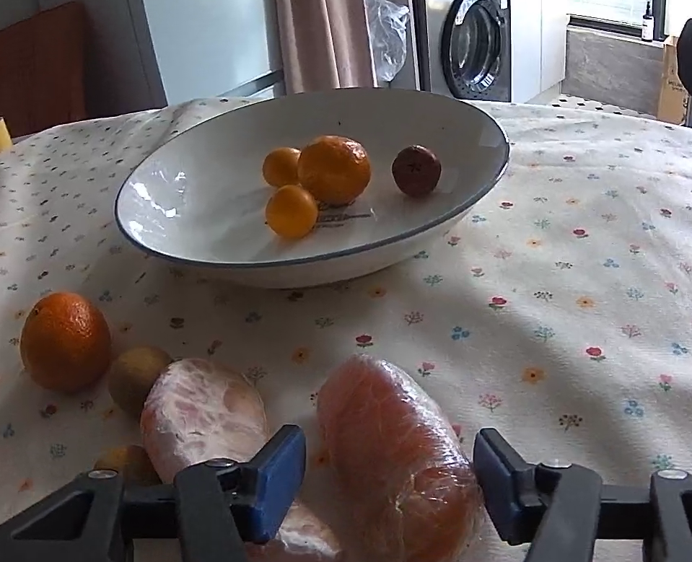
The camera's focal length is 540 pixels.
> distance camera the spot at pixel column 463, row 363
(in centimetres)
In this image, the depth of the spot at pixel column 463, row 363 is roughly 19.0 centimetres.
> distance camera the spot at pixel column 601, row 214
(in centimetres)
In this image, the depth of the spot at pixel column 601, row 214 is roughly 25.3 centimetres.
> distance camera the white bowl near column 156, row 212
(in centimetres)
In this image, the depth of the white bowl near column 156, row 212 is roughly 26.7 centimetres.
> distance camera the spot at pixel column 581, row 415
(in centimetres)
In this image, the depth of the spot at pixel column 581, row 415 is roughly 16.1 centimetres.
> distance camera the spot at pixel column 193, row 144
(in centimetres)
In this image, the depth of the spot at pixel column 193, row 144 is roughly 31.8 centimetres.
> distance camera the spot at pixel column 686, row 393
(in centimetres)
In this image, the depth of the spot at pixel column 686, row 393 is roughly 15.8 centimetres.
